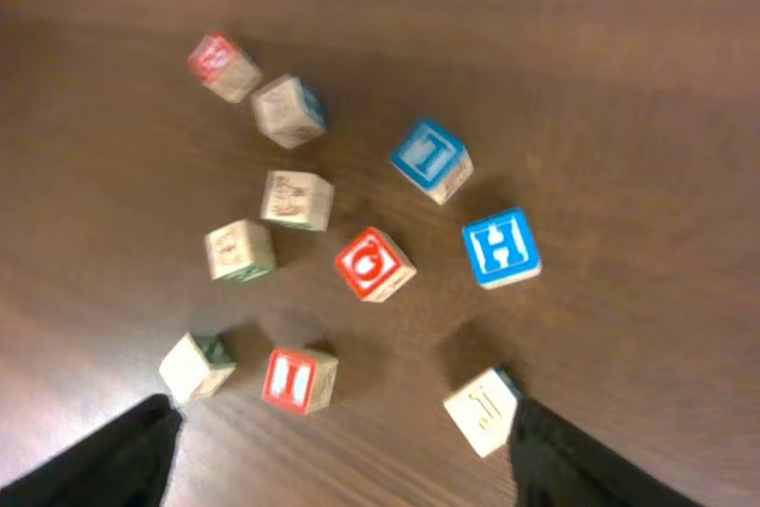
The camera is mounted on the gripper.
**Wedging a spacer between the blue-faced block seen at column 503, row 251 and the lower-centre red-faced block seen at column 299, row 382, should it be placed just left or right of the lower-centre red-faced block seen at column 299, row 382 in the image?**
right

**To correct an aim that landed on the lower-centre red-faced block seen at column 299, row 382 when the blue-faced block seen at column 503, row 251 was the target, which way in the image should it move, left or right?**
right

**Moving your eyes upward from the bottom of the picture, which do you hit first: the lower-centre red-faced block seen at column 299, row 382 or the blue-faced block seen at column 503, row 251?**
the lower-centre red-faced block

